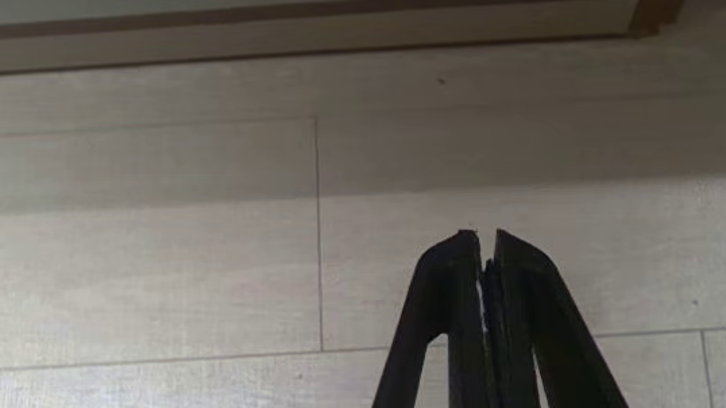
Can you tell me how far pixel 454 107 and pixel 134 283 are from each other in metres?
0.288

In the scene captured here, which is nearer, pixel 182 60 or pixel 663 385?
pixel 663 385

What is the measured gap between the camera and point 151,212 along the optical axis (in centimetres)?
70.6

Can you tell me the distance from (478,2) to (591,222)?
188 mm

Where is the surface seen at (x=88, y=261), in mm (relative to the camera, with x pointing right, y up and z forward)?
(-213, -46, 696)

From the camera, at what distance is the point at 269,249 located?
688 mm

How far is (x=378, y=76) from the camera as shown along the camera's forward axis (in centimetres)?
73.3

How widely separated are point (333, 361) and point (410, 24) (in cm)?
26.8

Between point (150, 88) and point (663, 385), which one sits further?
point (150, 88)

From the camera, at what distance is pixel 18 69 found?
0.746 metres

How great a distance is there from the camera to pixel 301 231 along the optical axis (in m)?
0.692

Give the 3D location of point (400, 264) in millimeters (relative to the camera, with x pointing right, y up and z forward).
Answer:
(29, -46, 668)

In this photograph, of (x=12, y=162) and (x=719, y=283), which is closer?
(x=719, y=283)

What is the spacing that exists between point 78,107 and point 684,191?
0.492 meters

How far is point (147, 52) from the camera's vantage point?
2.383ft

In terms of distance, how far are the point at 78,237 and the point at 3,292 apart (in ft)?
0.234

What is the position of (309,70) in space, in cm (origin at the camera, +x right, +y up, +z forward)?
(-4.2, 10.8, 73.9)

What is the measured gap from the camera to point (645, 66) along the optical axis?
71.7cm

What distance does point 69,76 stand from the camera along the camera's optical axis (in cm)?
75.2

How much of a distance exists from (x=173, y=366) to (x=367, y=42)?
0.983 ft

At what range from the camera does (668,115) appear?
0.701 metres
